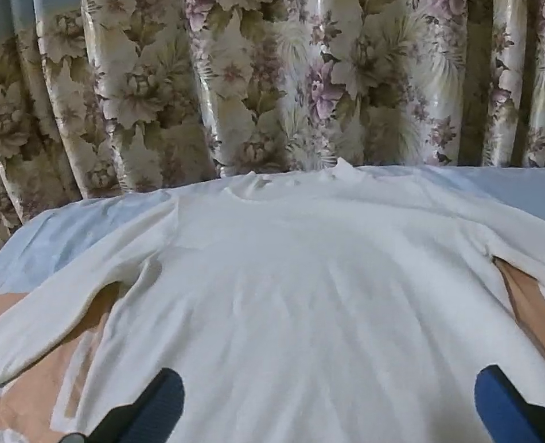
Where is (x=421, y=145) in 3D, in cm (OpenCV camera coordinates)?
(28.6, -15.6, 63.7)

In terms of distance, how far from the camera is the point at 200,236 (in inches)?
16.09

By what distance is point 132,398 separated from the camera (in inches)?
8.92

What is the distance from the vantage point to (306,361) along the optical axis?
24.0cm

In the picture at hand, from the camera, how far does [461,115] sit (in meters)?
0.575

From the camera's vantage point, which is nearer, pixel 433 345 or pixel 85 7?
pixel 433 345

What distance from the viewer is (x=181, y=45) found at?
68.1cm

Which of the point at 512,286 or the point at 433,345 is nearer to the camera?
the point at 433,345

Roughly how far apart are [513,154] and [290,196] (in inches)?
19.68

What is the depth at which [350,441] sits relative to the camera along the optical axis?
0.590ft

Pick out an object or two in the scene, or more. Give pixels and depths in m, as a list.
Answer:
- floral curtain (316, 78): 0.581 m
- white sweater (327, 325): 0.267 m

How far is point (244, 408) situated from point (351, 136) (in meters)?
0.533

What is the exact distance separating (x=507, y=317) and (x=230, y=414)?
216mm

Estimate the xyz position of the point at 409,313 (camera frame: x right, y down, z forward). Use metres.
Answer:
(0.111, 0.073, 0.263)

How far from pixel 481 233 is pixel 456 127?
0.355 m

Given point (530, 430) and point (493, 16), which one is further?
point (493, 16)

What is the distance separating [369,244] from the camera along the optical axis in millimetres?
351

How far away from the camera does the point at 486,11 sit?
0.500 m
